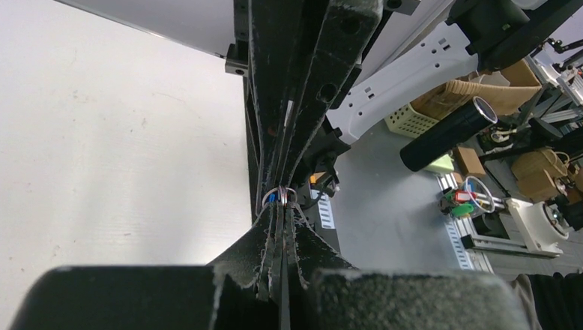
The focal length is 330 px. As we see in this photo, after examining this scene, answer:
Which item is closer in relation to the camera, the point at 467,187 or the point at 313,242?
the point at 313,242

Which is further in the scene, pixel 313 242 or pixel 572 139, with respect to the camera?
pixel 572 139

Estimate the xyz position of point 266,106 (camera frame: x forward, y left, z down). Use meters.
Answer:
(0.162, 0.013, -0.029)

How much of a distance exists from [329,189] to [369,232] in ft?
0.38

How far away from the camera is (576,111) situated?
10.044ft

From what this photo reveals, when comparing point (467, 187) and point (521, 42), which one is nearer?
point (521, 42)

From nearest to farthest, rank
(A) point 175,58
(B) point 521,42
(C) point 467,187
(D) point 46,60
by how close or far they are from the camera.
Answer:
(B) point 521,42 → (D) point 46,60 → (A) point 175,58 → (C) point 467,187

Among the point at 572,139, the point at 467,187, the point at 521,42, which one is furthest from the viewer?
the point at 572,139

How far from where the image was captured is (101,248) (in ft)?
1.20

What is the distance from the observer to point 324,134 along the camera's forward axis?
1.530 ft

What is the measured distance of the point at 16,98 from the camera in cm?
40.2

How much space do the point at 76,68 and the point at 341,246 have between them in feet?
1.63

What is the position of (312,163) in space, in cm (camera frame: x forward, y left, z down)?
(51.5, -3.3, -0.3)

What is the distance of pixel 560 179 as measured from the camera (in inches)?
127.42

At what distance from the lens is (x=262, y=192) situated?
7.18 inches

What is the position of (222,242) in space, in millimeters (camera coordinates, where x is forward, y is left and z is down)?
(447, 96, 107)

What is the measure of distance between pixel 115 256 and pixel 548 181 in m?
3.98

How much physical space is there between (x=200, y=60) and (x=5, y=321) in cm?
47.6

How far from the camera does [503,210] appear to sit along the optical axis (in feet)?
2.97

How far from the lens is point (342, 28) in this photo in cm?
13.8

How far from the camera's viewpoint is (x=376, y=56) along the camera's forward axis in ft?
2.83

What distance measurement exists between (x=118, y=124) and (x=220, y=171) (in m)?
0.16

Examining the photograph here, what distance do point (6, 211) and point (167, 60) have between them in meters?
0.34
